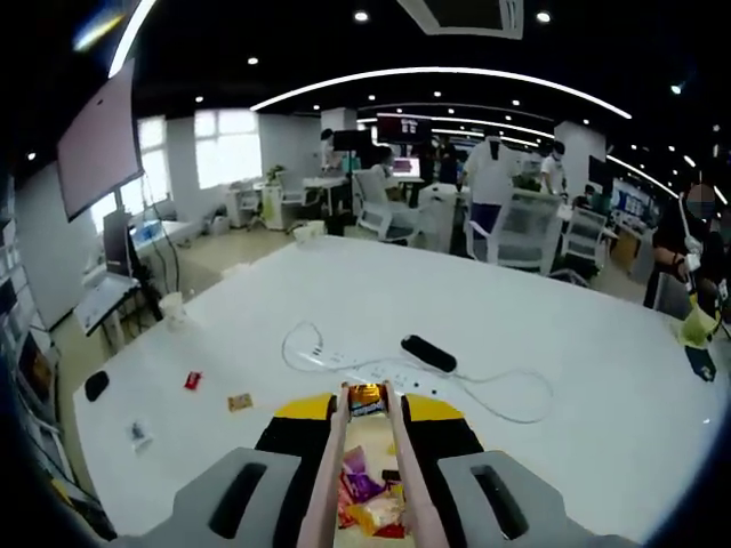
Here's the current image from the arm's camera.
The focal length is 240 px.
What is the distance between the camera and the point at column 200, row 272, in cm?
262.5

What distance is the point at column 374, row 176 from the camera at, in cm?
181.4

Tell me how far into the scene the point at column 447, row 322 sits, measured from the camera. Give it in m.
0.527

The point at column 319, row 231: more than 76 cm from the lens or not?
Yes

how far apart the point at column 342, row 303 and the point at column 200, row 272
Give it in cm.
295.7

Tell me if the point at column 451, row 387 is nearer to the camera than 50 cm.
Yes

